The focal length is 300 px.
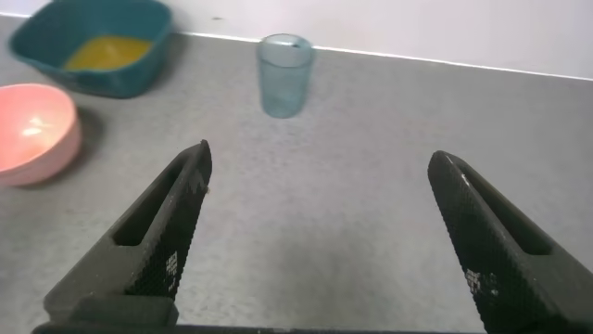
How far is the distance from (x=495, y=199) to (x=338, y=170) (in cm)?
36.7

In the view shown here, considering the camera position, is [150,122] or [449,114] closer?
[150,122]

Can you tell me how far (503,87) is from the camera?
60.5 centimetres

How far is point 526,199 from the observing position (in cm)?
45.5

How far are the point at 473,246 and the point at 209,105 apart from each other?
0.483 metres

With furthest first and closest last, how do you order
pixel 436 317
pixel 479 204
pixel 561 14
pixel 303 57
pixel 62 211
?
1. pixel 561 14
2. pixel 303 57
3. pixel 62 211
4. pixel 436 317
5. pixel 479 204

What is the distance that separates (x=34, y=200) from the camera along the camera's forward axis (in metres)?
0.390

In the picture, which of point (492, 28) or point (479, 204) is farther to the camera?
point (492, 28)

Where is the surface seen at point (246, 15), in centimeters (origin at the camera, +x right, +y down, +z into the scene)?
(-9.4, -30.2, 58.4)

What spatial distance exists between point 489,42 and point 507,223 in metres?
0.664

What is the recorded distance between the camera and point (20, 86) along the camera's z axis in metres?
0.405

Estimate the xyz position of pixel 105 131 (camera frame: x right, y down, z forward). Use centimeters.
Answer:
(-29.3, -6.0, 46.2)

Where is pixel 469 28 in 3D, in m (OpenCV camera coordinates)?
(0.338, -0.274, 0.576)

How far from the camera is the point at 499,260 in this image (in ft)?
0.261

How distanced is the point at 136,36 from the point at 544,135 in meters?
0.775

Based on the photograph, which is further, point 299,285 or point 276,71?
point 276,71

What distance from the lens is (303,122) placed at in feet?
1.657

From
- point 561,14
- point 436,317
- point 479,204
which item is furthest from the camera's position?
point 561,14

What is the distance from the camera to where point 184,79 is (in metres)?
0.541

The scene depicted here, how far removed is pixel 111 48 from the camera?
1.858 ft

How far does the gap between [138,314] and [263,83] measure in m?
0.426

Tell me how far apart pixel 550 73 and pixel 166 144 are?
2.590 ft

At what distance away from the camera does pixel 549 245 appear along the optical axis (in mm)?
76
